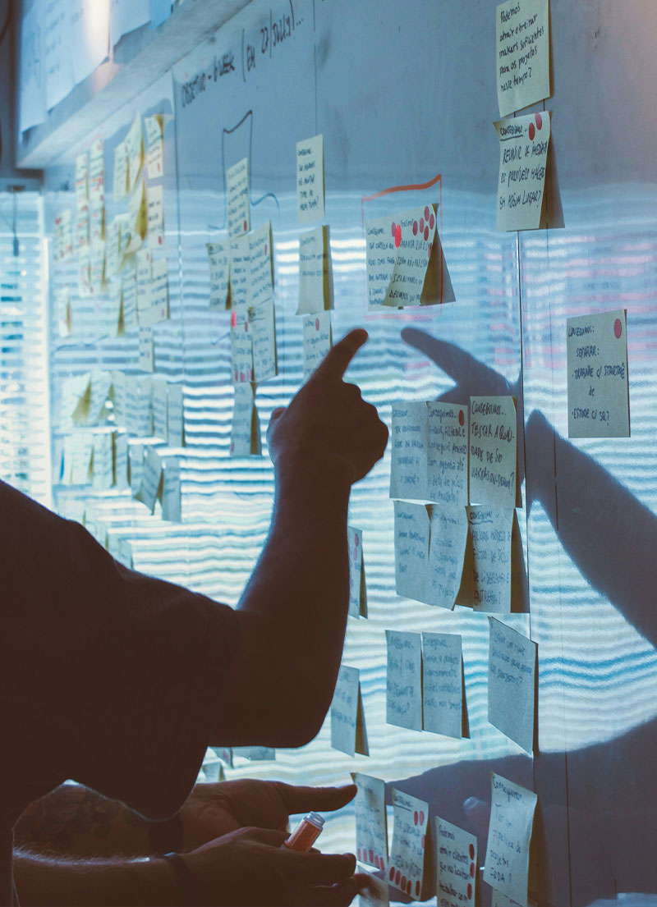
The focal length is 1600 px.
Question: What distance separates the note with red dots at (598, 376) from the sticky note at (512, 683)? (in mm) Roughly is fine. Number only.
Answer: 217

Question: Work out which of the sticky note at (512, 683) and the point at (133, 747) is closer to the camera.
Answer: point at (133, 747)

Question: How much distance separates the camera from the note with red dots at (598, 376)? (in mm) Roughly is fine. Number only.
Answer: 931

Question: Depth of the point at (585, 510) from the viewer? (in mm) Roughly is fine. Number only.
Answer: 952

